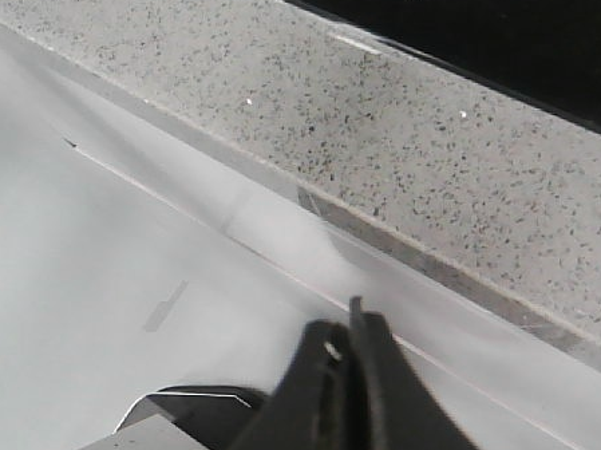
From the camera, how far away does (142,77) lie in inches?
13.94

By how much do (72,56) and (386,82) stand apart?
175 mm

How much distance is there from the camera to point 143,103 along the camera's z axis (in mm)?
354

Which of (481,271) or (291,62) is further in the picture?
(291,62)

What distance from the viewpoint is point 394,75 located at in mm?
323

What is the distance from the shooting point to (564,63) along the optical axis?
0.984 feet

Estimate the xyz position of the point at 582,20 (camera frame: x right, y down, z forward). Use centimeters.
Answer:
(13.5, -9.7, 30.6)

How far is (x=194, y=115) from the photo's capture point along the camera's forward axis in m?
0.339

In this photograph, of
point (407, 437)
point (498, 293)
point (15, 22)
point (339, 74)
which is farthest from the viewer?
point (15, 22)

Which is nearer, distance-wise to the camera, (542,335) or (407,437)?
(407,437)

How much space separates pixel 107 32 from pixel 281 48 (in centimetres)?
10.2

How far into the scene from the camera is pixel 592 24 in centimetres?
30.4

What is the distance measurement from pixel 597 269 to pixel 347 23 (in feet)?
0.565

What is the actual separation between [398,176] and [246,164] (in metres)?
0.081

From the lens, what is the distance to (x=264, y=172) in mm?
330

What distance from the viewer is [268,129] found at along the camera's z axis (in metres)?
0.327

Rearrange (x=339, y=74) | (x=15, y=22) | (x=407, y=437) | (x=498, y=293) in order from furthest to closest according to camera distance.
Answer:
(x=15, y=22) → (x=339, y=74) → (x=498, y=293) → (x=407, y=437)

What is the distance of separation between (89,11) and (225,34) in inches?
3.36

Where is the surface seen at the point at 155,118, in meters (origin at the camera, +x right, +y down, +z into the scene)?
(-0.079, -0.058, 0.361)

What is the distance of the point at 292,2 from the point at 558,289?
201mm

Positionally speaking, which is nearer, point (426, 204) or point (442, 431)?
point (442, 431)

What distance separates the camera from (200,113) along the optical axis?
338 mm

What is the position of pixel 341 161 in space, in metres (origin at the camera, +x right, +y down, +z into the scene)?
(0.020, -0.030, 0.312)
